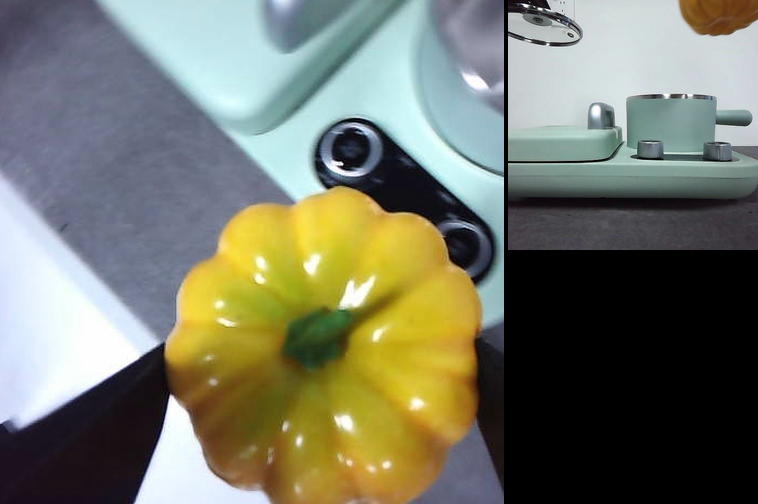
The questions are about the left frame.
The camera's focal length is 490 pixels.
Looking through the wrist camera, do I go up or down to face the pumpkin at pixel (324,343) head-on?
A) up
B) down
A

